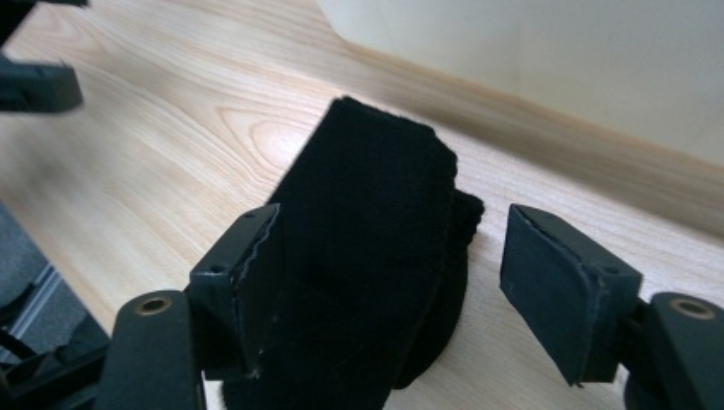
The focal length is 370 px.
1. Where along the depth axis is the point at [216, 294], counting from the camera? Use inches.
Approximately 2.6 in.
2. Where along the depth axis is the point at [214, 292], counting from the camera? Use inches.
Approximately 2.6 in.
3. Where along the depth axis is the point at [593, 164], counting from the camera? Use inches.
Approximately 5.3 in.
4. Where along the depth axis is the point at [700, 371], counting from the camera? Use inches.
Approximately 1.9 in.
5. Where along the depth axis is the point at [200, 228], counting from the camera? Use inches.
Approximately 7.3 in.
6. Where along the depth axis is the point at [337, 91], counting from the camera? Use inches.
Approximately 7.4 in.
